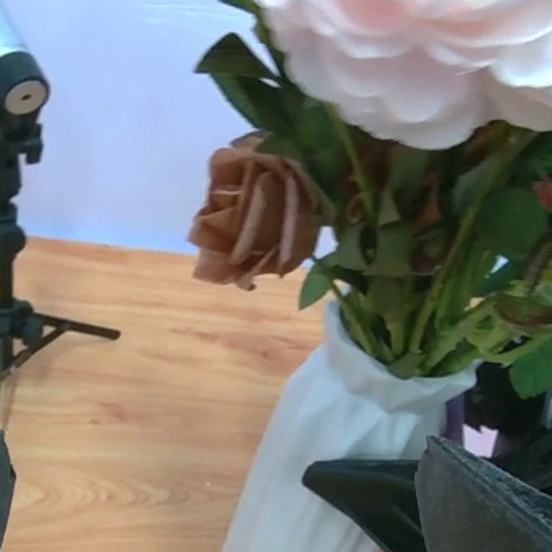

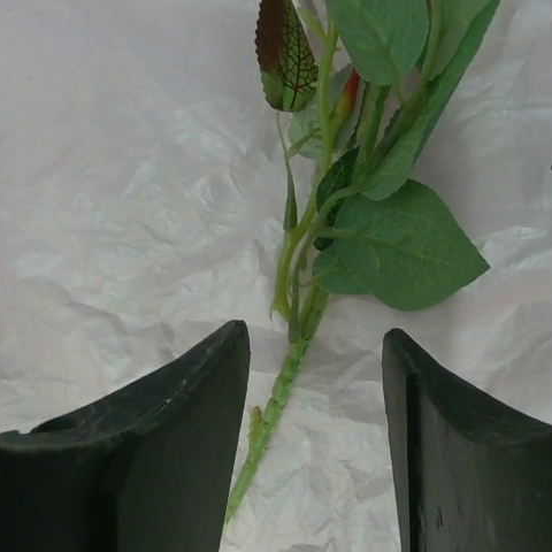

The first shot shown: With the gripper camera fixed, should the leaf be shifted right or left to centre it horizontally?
left
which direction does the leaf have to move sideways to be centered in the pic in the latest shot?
left
